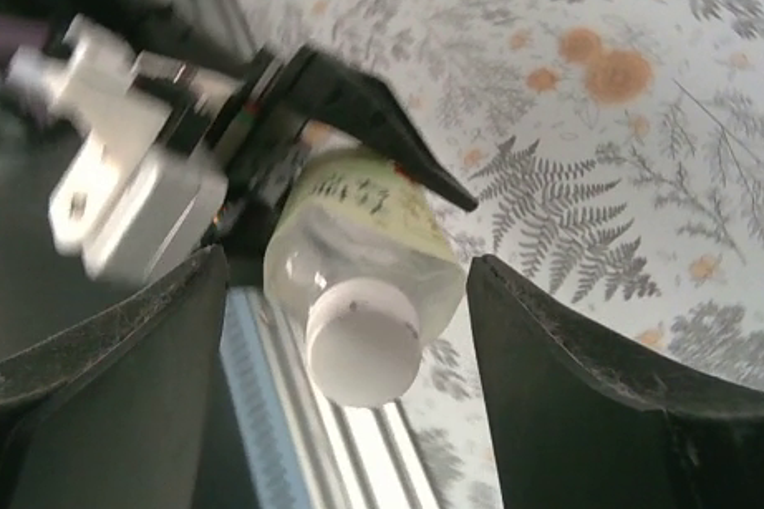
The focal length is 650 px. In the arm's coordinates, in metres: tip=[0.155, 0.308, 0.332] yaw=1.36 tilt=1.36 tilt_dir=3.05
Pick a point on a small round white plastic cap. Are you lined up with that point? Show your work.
Small round white plastic cap: at (367, 352)
Where the gripper would land if lowered straight down: (392, 291)
Offset right in the picture ≈ -0.006 m
Offset up in the picture ≈ -0.016 m
Picture right, in the arm's axes = (cos(yaw), sin(yaw)) = (cos(1.36), sin(1.36)) = (0.209, 0.978)
Picture up, in the arm's axes = (-sin(yaw), cos(yaw)) = (-0.978, 0.209)
Move = offset right × picture right + offset up × picture up = -0.006 × (0.209, 0.978) + (-0.016) × (-0.978, 0.209) = (0.014, -0.009) m
New position = tip + move = (0.155, 0.308) + (0.014, -0.009) = (0.169, 0.299) m
Distance to move = √(0.014² + (-0.009)²) = 0.017 m
Lined up (within 0.02 m)? 0.017 < 0.02, so yes
